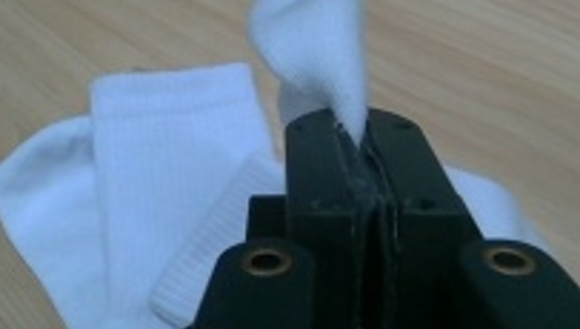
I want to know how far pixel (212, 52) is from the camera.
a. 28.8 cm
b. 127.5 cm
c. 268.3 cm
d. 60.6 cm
a. 28.8 cm

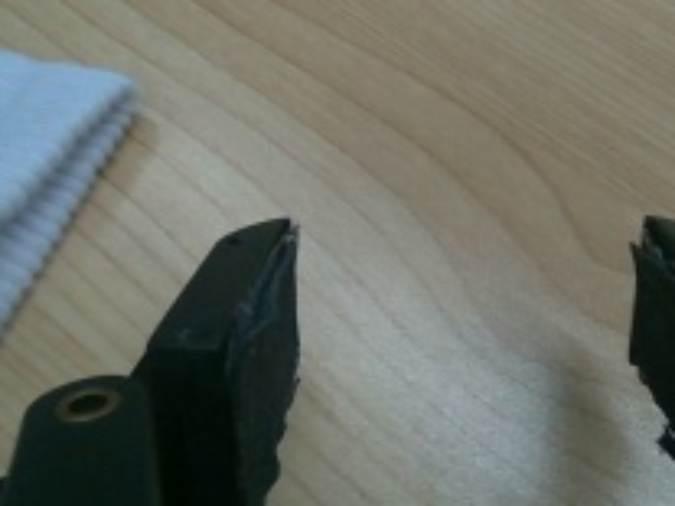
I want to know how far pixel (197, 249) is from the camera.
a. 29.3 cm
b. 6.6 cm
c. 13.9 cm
c. 13.9 cm

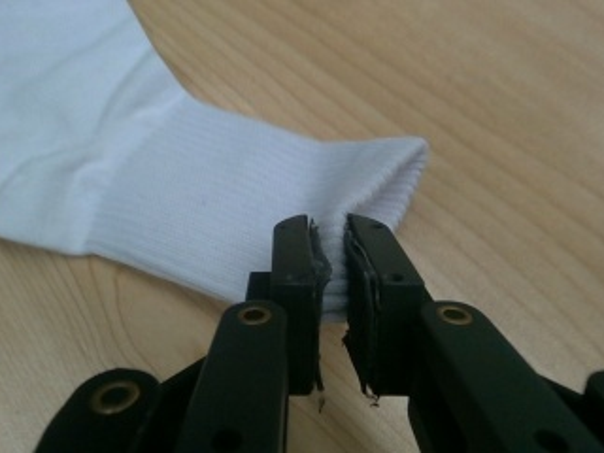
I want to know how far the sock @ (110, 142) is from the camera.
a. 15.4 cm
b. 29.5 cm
a. 15.4 cm

